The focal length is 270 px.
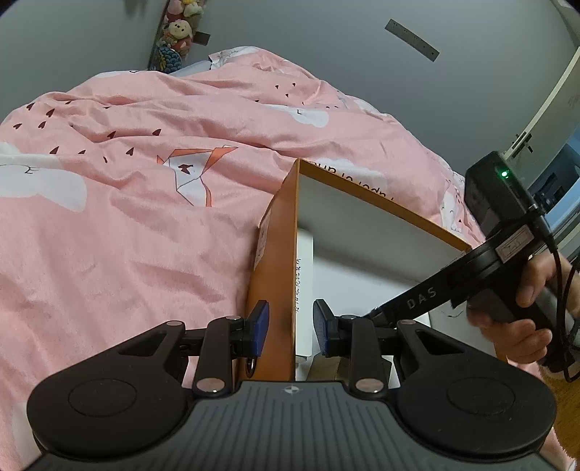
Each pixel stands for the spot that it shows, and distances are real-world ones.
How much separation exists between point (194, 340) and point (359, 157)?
45.9cm

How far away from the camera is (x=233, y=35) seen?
1.43 m

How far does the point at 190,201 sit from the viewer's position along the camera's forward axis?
0.28 m

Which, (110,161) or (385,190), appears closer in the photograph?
(110,161)

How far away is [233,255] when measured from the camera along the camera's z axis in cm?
27.2

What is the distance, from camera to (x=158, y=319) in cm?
19.3

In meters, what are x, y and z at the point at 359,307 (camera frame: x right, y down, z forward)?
(0.089, 0.084, 0.335)

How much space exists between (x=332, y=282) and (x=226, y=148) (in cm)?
22.9

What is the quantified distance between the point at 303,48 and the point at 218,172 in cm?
168.1

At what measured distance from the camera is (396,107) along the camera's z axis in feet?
5.47

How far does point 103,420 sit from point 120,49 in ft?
5.96

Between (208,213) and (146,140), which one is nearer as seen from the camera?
(208,213)

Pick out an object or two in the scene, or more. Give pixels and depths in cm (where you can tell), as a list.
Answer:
- pink duvet (127, 217): 22.6 cm
- white door (544, 120)
- orange box (276, 253): 21.4 cm

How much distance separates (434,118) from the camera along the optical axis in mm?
1647

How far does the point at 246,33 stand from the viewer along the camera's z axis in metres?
1.42

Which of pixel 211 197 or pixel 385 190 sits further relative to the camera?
pixel 385 190

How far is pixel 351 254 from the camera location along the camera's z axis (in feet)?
1.20

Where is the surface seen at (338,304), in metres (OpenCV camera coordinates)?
(0.059, 0.076, 0.322)
